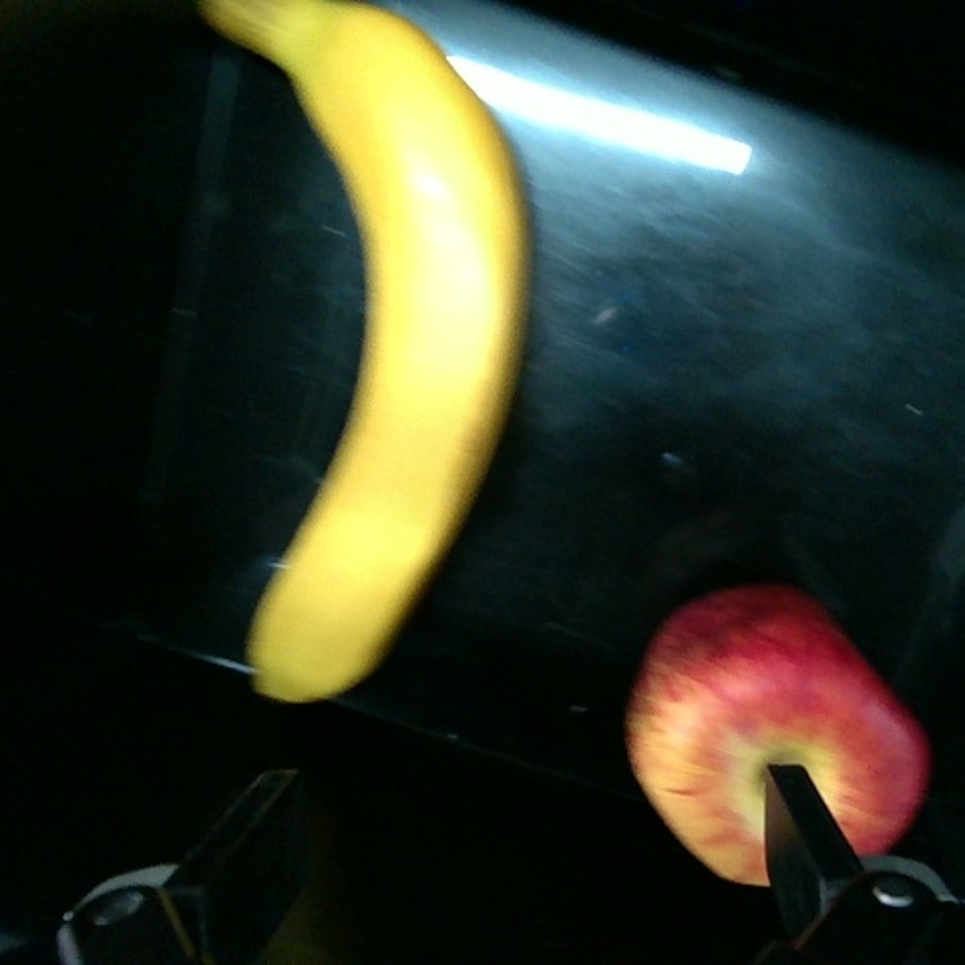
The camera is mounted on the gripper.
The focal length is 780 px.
If this image were projected onto a thin screen and watched from behind the screen, would the banana at 393,342 appear to the right or left of the apple at 775,728?
Options: left | right
-> right
I want to add a text label beside the apple at 775,728 on its side away from the gripper. Should it go to the left or right of the apple at 775,728?
Options: right | left
-> right
Which is nearer to bumping into the top border of the picture: the banana at 393,342 or the apple at 775,728?
Options: the apple | the banana
-> the banana
